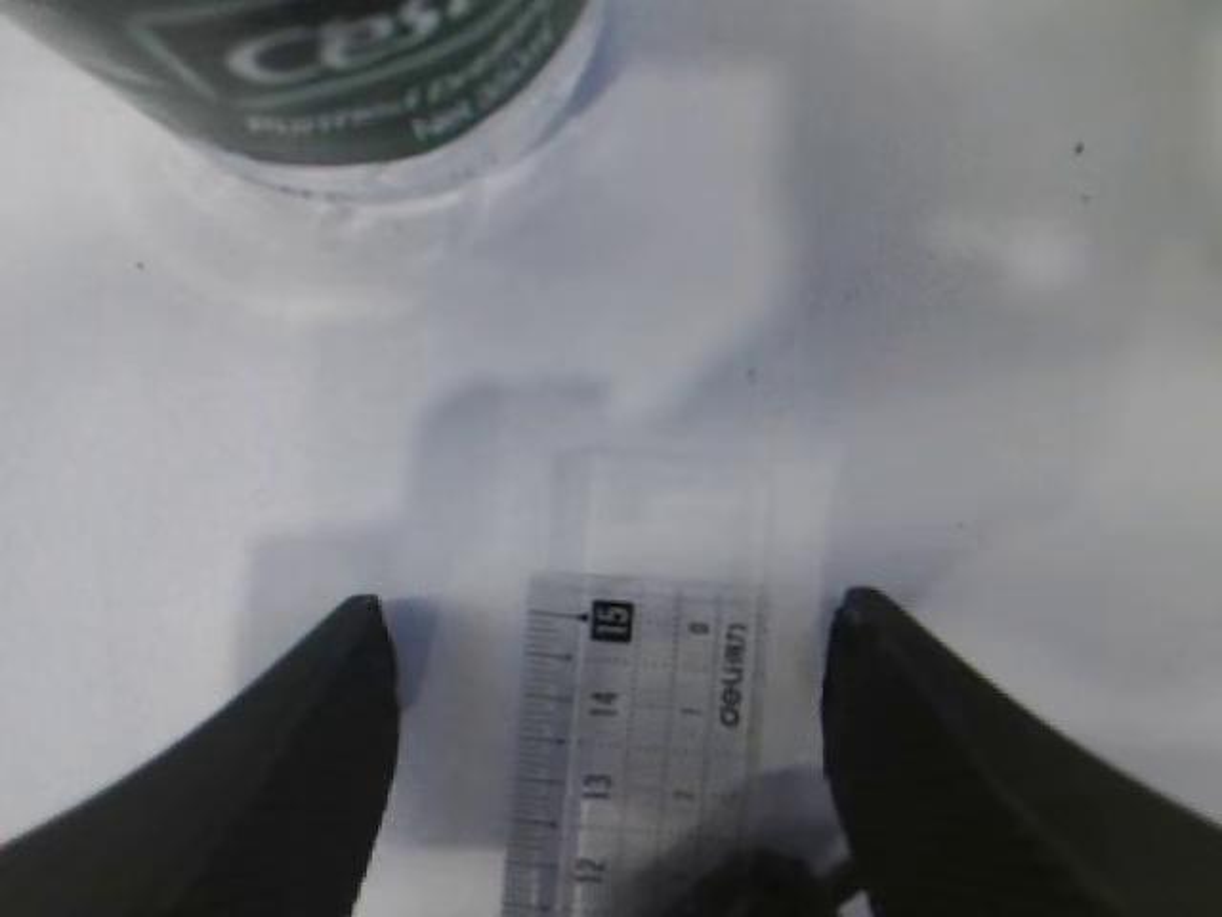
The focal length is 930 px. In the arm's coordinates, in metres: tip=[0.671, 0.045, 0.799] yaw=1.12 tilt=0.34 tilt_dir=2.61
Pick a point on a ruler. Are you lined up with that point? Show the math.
Ruler: at (640, 726)
Spot straight below the gripper: (604, 606)
Error right in the image ≈ 0.005 m
Error up in the image ≈ -0.017 m
Image right, in the arm's axes = (cos(yaw), sin(yaw)) = (cos(1.12), sin(1.12)) = (0.436, 0.900)
Image up, in the arm's axes = (-sin(yaw), cos(yaw)) = (-0.900, 0.436)
Move = error right × image right + error up × image up = 0.005 × (0.436, 0.900) + (-0.017) × (-0.900, 0.436) = (0.017, -0.003) m
Goal = tip + move = (0.671, 0.045) + (0.017, -0.003) = (0.688, 0.042) m
Distance to move = √(0.017² + (-0.003)²) = 0.017 m
Lined up (within 0.02 m)? 0.017 < 0.02, so yes
